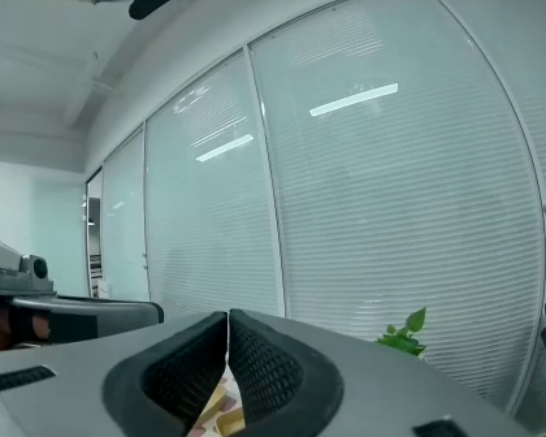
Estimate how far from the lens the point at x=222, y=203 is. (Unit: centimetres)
99 cm.
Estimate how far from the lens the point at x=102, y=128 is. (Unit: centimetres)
184 cm.
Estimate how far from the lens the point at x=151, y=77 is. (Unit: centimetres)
136 cm.
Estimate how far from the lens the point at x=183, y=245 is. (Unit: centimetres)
109 cm.
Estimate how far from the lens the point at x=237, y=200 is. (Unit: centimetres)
95 cm.
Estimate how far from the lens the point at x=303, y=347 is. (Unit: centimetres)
7 cm.
